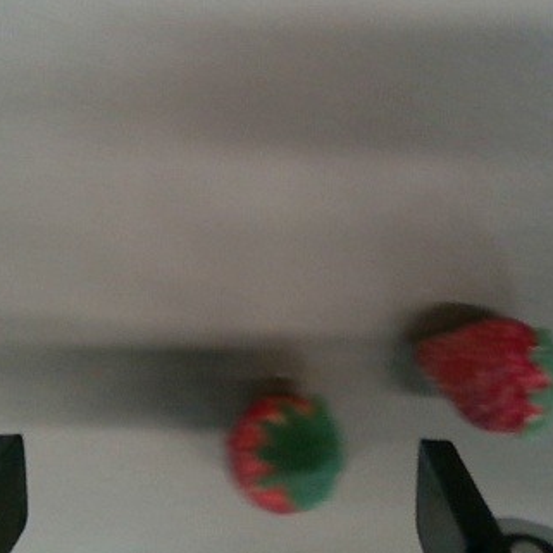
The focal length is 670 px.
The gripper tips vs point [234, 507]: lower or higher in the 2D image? higher
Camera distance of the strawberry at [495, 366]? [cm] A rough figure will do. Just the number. 16
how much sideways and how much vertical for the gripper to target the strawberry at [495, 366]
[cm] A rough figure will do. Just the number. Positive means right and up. +7, +2
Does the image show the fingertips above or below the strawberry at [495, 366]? below
